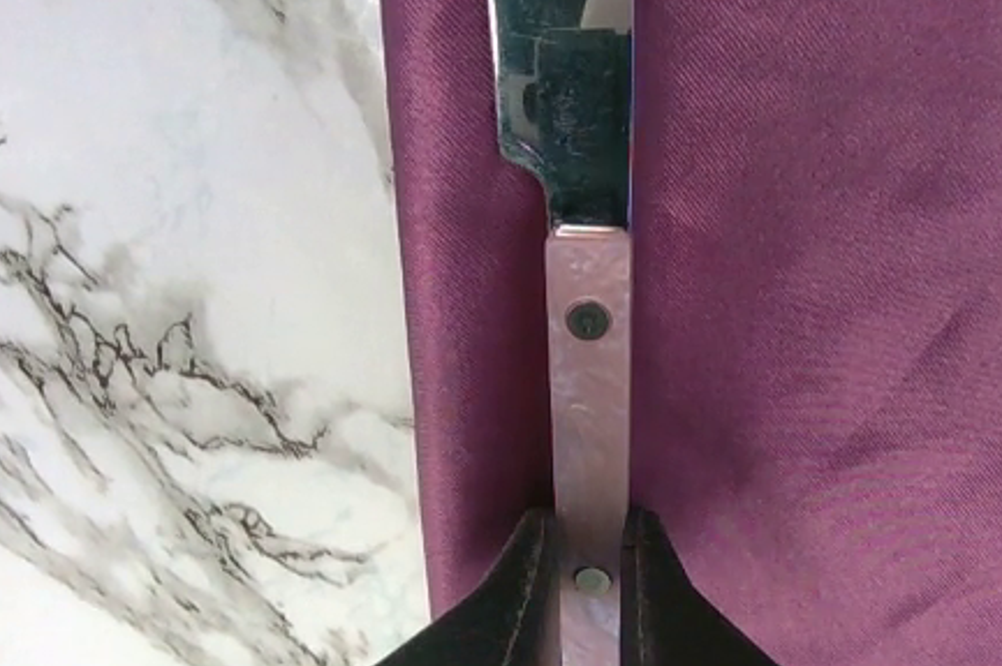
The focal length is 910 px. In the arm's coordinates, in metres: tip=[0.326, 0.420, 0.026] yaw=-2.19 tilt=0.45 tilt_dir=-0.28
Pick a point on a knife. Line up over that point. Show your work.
Knife: pixel (586, 405)
Going straight down, the gripper lands at: (602, 513)
Offset right in the picture: about 0.001 m
Offset up in the picture: about 0.025 m
Picture right, in the arm's axes = (cos(yaw), sin(yaw)) = (cos(-2.19), sin(-2.19)) = (-0.580, -0.814)
Picture up, in the arm's axes = (-sin(yaw), cos(yaw)) = (0.814, -0.580)
Move = offset right * picture right + offset up * picture up = 0.001 * (-0.580, -0.814) + 0.025 * (0.814, -0.580) = (0.020, -0.015) m
Target = tip + move = (0.326, 0.420) + (0.020, -0.015) = (0.346, 0.405) m
Length of the move = sqrt(0.020^2 + (-0.015)^2) = 0.025 m
Lined up before moving (within 0.02 m)? 0.025 >= 0.02, so no
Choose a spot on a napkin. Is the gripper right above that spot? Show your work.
Napkin: pixel (931, 313)
Going straight down, the gripper lands at: (602, 513)
Offset right in the picture: about 0.048 m
Offset up in the picture: about 0.039 m
Picture right, in the arm's axes = (cos(yaw), sin(yaw)) = (cos(-2.19), sin(-2.19)) = (-0.580, -0.814)
Picture up, in the arm's axes = (-sin(yaw), cos(yaw)) = (0.814, -0.580)
Move = offset right * picture right + offset up * picture up = 0.048 * (-0.580, -0.814) + 0.039 * (0.814, -0.580) = (0.004, -0.062) m
Target = tip + move = (0.326, 0.420) + (0.004, -0.062) = (0.330, 0.358) m
Length of the move = sqrt(0.004^2 + (-0.062)^2) = 0.062 m
Lined up (within 0.02 m)? 0.062 >= 0.02, so no
